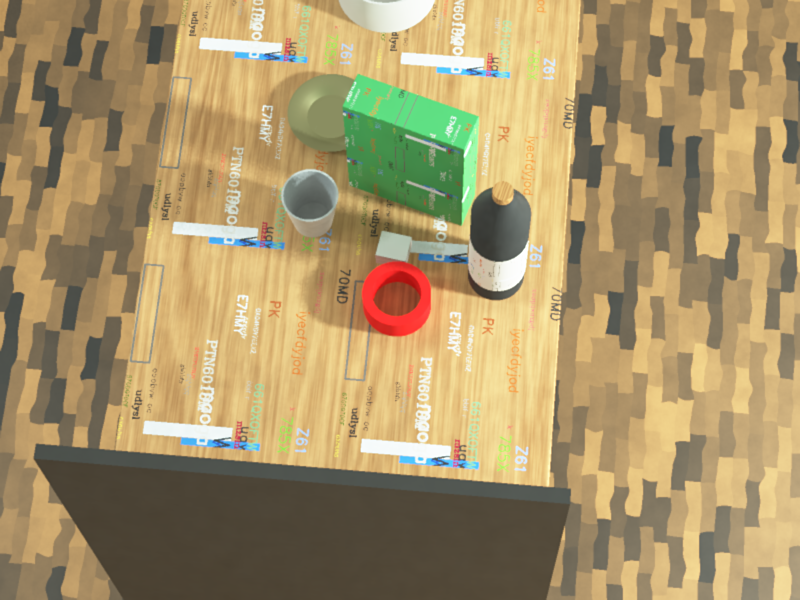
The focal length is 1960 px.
The z-distance from the camera to the spot at pixel column 445, row 203 is 3.03 m.
The plate at column 320, row 112 appears at a camera distance of 3.16 m.
Between the spot at pixel column 700, row 310 and the bottle at column 498, row 241, the greater distance from the camera belongs to the spot at pixel column 700, row 310.
The z-distance from the camera to the cup at column 310, row 201 is 3.10 m.
As for the spot at pixel column 118, row 189 and the spot at pixel column 398, row 266, the farther away is the spot at pixel column 118, row 189.
The distance from the bottle at column 498, row 241 to the cup at column 310, row 201 is 0.40 m.
